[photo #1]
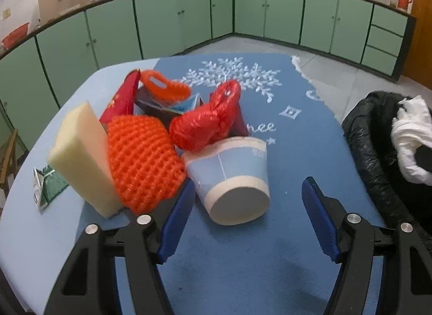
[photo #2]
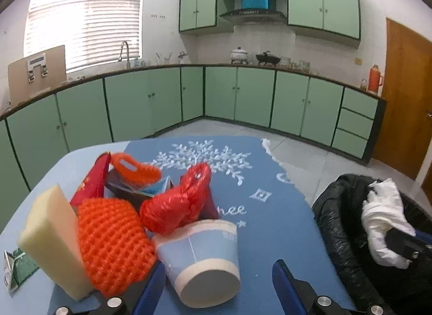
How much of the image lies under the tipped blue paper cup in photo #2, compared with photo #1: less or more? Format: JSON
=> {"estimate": "less"}
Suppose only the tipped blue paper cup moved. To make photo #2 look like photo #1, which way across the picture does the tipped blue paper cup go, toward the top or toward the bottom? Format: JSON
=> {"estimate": "toward the top"}
